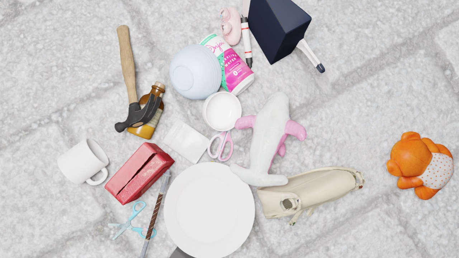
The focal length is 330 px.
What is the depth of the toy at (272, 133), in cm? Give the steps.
Endpoints: (276, 92), (276, 185)
Actual size ≈ 24.5 cm
Size in the image = 185 - 92 = 93 px
Depth = focal length * actual size / size in the image = 330 * 24.5 / 93 = 86.9 cm
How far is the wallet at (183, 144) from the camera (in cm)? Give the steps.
Endpoints: (169, 129), (204, 153)
Actual size ≈ 11.4 cm
Size in the image = sqrt((204 - 169)^2 + (153 - 129)^2) = 42 px
Depth = focal length * actual size / size in the image = 330 * 11.4 / 42 = 89.6 cm
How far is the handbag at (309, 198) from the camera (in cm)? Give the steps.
Endpoints: (262, 210), (362, 174)
Actual size ≈ 26.7 cm
Size in the image = sqrt((362 - 262)^2 + (210 - 174)^2) = 106 px
Depth = focal length * actual size / size in the image = 330 * 26.7 / 106 = 83.1 cm
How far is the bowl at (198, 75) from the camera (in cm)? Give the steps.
Endpoints: (195, 44), (195, 99)
Actual size ≈ 14.7 cm
Size in the image = 99 - 44 = 55 px
Depth = focal length * actual size / size in the image = 330 * 14.7 / 55 = 88.2 cm
